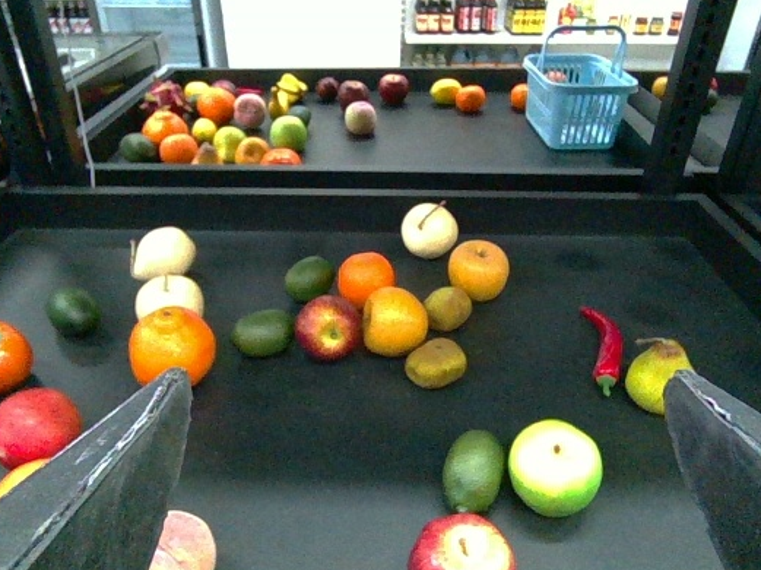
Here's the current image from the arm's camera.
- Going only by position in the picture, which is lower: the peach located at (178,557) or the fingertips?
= the peach located at (178,557)
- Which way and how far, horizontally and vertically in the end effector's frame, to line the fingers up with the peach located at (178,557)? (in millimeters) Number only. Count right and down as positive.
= [-159, 348]
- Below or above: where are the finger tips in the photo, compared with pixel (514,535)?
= above
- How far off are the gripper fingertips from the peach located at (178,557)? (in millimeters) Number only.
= 428
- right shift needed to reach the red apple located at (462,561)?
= yes
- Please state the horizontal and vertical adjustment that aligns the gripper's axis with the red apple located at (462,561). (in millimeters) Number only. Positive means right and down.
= [57, 345]
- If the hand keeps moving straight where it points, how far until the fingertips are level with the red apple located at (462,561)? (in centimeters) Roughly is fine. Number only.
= 19
